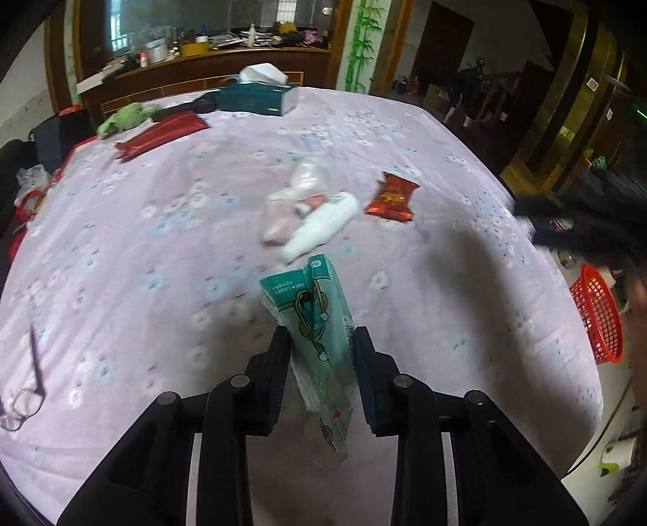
### So how much further back is the surface at [440, 104] than the surface at [215, 186], then? Reply in plain English.
The surface at [440, 104] is farther by 2390 mm.

### In three-dimensional space, how far apart are the surface at [309, 61] and the surface at [263, 442]? Reply in plain English.
My estimate is 1139 mm.

### How far into the scene is the surface at [263, 442], counting from the camera? Reply in plain English.
Depth: 135 mm.

### Is the surface at [472, 110] nearer to the point the photo was taken from than the surface at [309, 61]? Return a boolean.
False

